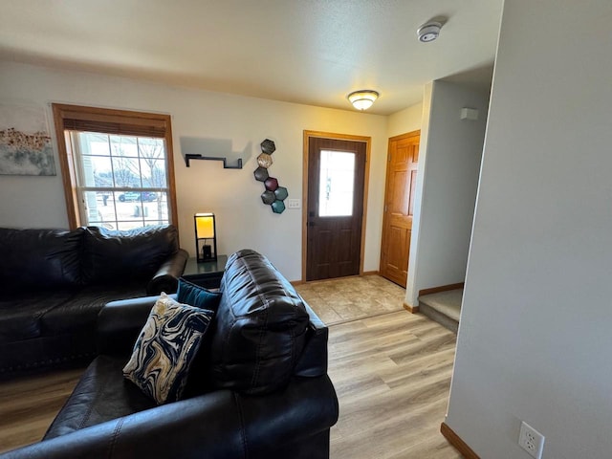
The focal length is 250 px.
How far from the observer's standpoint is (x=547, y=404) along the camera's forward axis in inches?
40.1

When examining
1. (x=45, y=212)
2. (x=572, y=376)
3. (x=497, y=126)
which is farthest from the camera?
(x=45, y=212)

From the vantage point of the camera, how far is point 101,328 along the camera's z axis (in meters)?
1.37

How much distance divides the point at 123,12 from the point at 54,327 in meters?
2.10

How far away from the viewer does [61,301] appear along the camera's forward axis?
1880 mm

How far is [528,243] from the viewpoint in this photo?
1.08 meters

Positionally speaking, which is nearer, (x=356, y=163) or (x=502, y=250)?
(x=502, y=250)

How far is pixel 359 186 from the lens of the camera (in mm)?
3732

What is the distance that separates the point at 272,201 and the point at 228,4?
2.01 metres

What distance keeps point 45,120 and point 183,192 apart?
131 centimetres

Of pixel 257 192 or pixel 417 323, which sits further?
pixel 257 192

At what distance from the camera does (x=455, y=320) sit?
2.47 metres

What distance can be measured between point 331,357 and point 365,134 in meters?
2.92

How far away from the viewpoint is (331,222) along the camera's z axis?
3686mm

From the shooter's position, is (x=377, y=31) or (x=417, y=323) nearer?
(x=377, y=31)

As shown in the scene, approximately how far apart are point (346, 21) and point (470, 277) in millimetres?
1700

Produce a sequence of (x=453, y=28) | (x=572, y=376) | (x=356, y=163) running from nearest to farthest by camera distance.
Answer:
(x=572, y=376)
(x=453, y=28)
(x=356, y=163)

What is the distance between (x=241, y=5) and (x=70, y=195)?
244cm

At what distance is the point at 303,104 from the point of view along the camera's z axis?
3229 millimetres

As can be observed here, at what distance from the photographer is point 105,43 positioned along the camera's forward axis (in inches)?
74.1

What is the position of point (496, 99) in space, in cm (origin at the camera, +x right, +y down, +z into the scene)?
(88, -60, 117)

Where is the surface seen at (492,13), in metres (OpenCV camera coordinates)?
(1.10, -1.27, 1.49)

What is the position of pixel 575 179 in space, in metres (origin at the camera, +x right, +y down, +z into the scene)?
(0.99, -0.18, 0.92)
